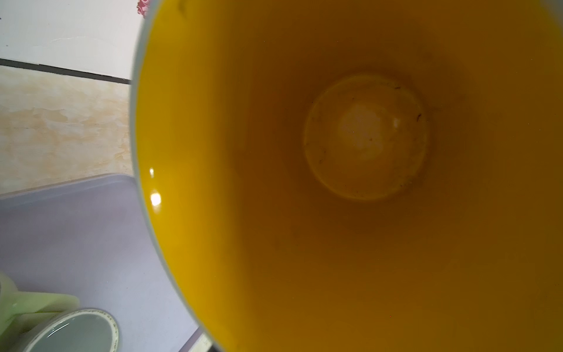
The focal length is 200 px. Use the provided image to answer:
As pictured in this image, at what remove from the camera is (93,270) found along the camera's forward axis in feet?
0.803

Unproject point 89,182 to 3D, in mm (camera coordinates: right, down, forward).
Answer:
(-291, 20, 294)

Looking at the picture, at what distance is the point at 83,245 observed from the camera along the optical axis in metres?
0.252

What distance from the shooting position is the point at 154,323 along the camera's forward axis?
0.256m

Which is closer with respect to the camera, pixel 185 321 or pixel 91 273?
pixel 91 273

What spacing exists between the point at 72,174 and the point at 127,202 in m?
0.079

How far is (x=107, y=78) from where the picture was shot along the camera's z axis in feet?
1.512

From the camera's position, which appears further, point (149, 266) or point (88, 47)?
point (88, 47)

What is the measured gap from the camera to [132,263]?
0.909 feet

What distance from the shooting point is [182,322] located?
27.8 cm

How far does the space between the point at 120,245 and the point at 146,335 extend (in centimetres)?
11.5

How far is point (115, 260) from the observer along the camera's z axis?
0.266m

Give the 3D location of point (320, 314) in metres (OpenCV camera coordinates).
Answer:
(0.013, 0.047, 0.067)

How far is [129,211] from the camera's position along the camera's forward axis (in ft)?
1.027

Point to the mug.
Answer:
(335, 228)

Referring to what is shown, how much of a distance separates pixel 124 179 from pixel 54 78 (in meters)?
0.224

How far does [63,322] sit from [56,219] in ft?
0.554

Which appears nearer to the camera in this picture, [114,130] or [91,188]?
[91,188]
